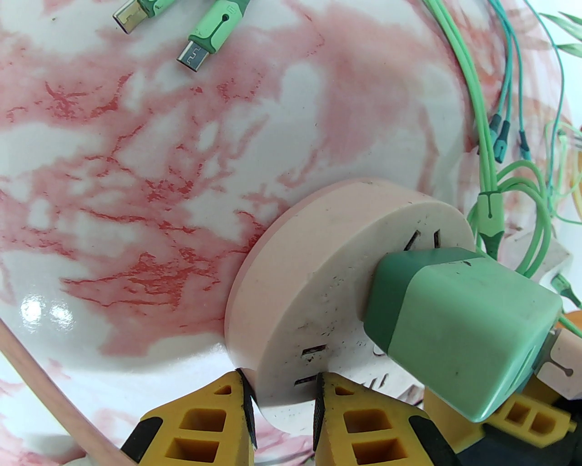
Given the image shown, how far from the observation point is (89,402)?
0.081 meters

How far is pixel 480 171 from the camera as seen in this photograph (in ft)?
0.461

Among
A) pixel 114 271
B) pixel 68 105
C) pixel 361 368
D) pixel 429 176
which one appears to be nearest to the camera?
pixel 68 105

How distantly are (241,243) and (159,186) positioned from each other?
1.20 inches

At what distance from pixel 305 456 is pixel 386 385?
0.107 m

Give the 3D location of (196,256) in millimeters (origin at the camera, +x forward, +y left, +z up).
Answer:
(87, 25, -6)

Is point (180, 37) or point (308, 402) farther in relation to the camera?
point (308, 402)

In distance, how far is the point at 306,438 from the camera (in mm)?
156

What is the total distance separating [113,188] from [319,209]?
55mm

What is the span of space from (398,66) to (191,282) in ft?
0.353

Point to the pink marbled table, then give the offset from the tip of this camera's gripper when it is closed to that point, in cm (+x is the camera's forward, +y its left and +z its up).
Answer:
(136, 158), offset (-2.2, 3.2, 6.5)

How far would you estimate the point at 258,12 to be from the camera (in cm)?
7.0

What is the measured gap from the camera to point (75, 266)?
0.069 meters

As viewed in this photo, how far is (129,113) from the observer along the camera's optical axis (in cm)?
6.5

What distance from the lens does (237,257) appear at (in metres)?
0.093

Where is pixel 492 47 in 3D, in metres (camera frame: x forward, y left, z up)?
(0.129, -0.135, 0.121)

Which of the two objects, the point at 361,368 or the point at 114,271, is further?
the point at 361,368

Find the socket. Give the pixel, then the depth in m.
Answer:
[345, 246], 0.070 m

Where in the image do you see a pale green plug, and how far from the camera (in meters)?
(459,327), 0.056 meters

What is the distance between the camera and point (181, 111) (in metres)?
0.071
